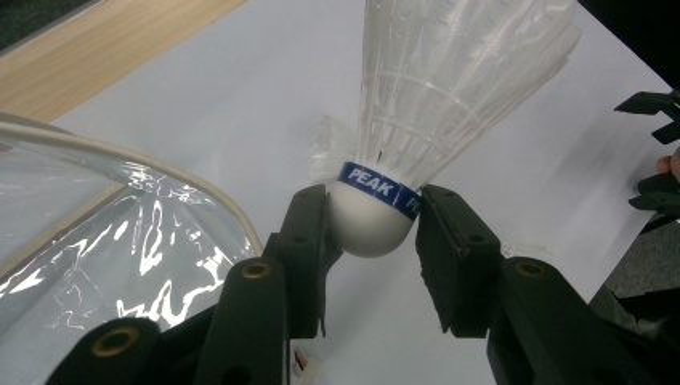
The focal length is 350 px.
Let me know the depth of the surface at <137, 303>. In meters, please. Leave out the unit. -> 0.303
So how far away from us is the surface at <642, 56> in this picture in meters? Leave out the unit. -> 0.480
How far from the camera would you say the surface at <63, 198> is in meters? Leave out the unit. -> 0.310
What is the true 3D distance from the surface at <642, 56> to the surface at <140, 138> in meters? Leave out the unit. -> 0.645
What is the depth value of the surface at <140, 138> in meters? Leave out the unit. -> 0.335
